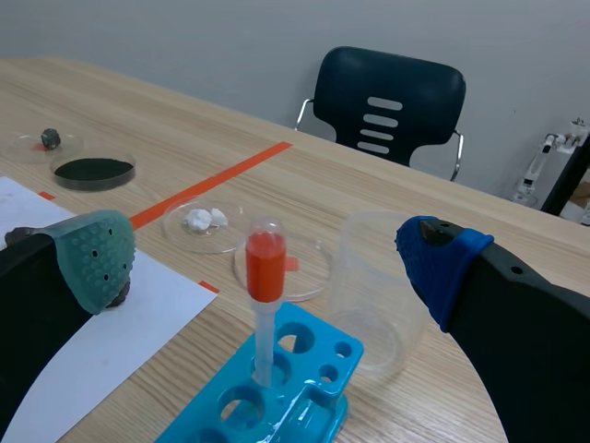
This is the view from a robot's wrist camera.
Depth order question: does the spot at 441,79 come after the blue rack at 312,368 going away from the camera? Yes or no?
Yes.
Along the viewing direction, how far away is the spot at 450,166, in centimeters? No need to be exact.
The spot at 450,166 sits about 129 centimeters away.
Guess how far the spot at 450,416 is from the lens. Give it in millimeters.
235 millimeters, roughly.
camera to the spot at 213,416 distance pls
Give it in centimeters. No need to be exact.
Estimated at 14 centimeters.
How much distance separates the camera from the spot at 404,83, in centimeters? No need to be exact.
Approximately 111 centimeters.
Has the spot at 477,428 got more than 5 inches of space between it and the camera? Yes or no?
Yes.
